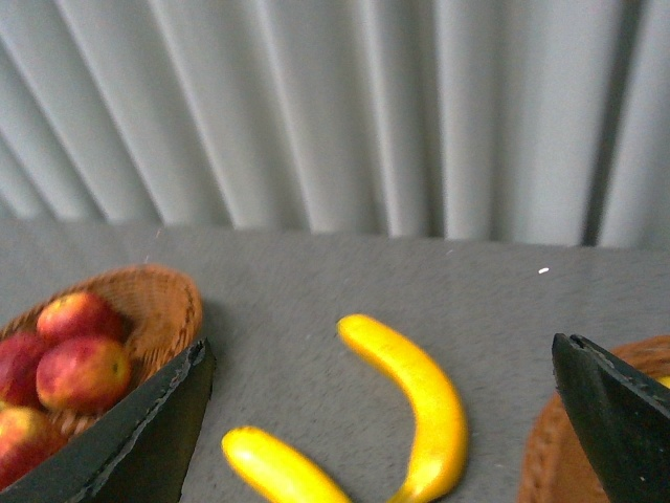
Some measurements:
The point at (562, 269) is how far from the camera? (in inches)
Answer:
17.7
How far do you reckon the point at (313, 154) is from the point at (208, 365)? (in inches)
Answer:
18.2
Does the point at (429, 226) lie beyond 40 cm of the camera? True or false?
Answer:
True.
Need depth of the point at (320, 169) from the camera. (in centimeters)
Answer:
54.3
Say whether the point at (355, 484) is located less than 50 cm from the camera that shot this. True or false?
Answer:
True.
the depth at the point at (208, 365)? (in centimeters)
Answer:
9.5
